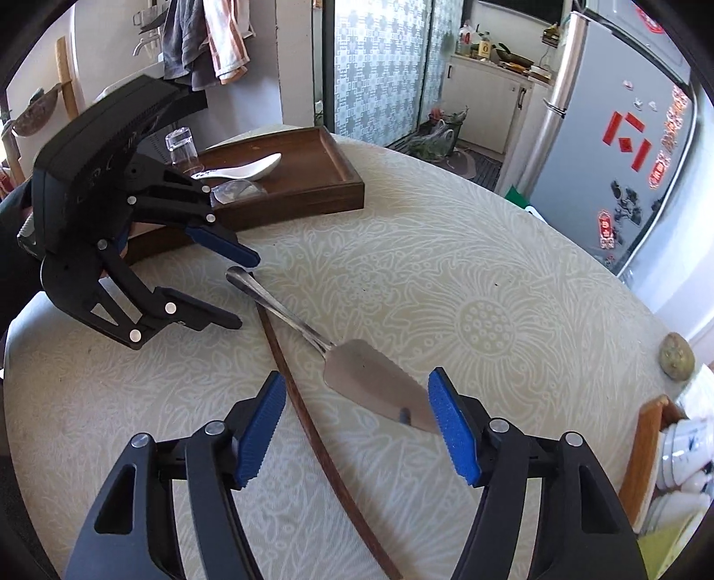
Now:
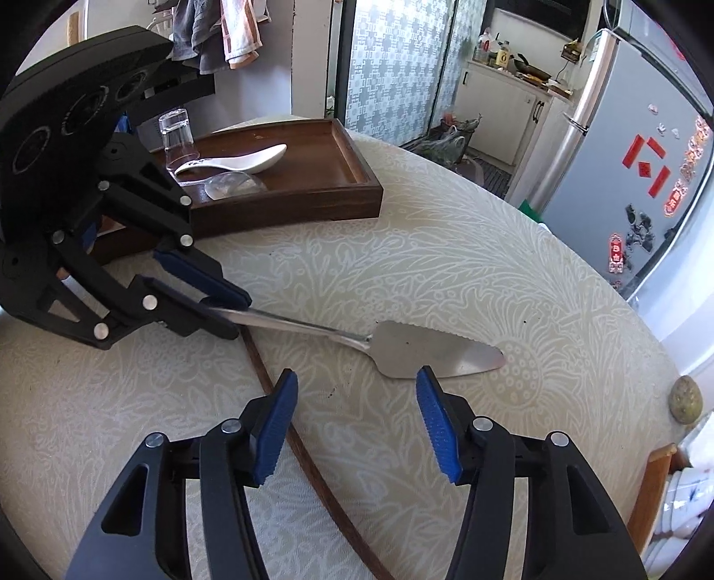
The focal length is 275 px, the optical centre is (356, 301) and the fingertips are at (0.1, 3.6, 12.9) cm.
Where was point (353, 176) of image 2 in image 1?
[340, 175]
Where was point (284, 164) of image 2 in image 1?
[280, 170]
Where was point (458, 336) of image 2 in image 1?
[434, 297]
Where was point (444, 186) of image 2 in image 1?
[423, 177]
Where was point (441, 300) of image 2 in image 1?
[418, 270]
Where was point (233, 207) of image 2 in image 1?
[239, 208]
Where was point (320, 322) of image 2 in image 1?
[317, 295]
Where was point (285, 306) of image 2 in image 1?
[289, 283]
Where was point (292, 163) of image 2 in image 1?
[287, 168]
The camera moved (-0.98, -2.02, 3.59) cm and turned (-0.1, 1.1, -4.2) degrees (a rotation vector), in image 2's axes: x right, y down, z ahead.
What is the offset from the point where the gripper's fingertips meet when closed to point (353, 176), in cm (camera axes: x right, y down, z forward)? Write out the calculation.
Match in image 1: (340, 175)
Lens distortion: small
Without the rotation = (340, 175) rotated by (0.1, -1.1, 4.2) degrees = (344, 173)
Shift in x = 344 - 353 = -9 px, too small to triangulate
Depth by eye ≈ 23.0 cm
Right of the camera ≈ -0.3 cm
Down from the camera ≈ -11.3 cm
From the fingertips = (right, down, depth) - fingertips = (-0.3, -11.3, 23.0) - (0.1, 3.6, 12.9) = (-0.4, -14.9, 10.1) cm
Between the fingers? no
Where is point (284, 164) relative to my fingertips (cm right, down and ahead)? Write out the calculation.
Match in image 1: (280, 170)
Lens distortion: too large to triangulate
Depth by eye ≈ 23.8 cm
Right of the camera ≈ -7.0 cm
Down from the camera ≈ -13.3 cm
From the fingertips = (right, down, depth) - fingertips = (-7.0, -13.3, 23.8) - (0.1, 3.6, 12.9) = (-7.1, -16.9, 10.9) cm
Between the fingers? no
